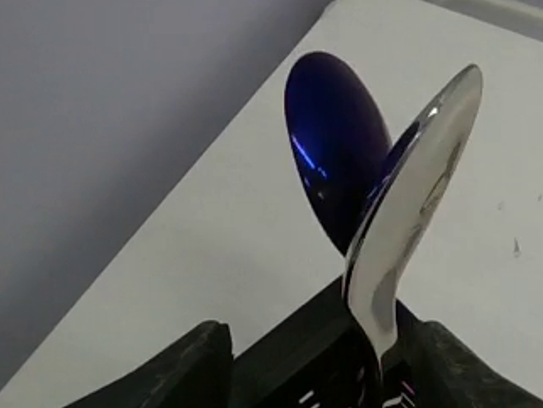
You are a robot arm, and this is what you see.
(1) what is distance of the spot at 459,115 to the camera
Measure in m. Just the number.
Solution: 0.138
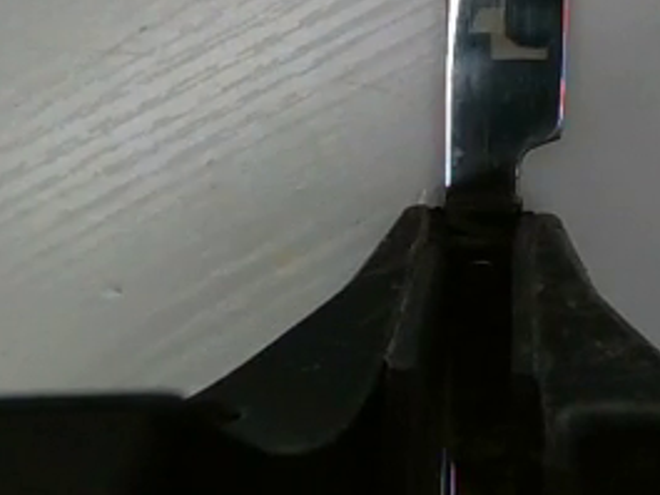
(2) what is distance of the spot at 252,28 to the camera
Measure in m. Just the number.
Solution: 0.145
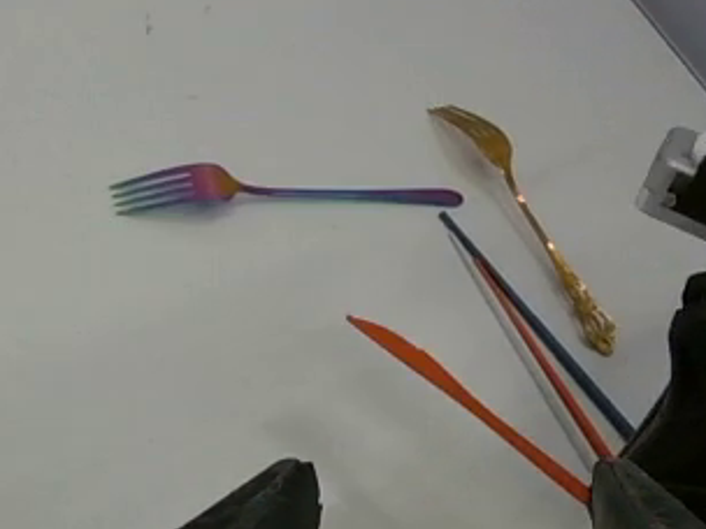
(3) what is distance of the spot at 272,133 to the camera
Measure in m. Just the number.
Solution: 0.545
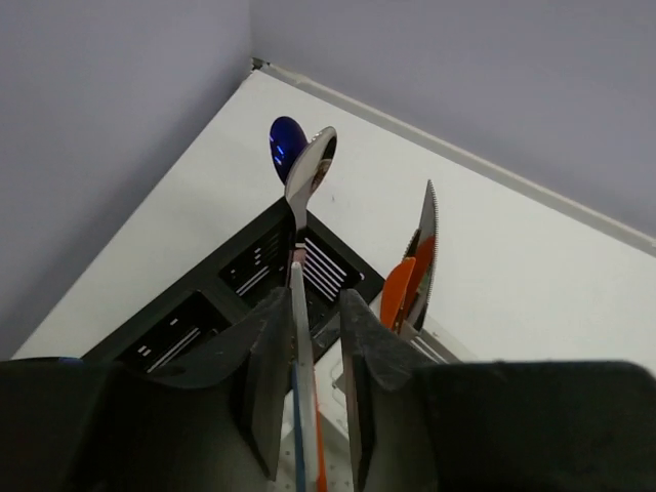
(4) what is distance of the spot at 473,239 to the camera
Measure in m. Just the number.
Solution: 0.484
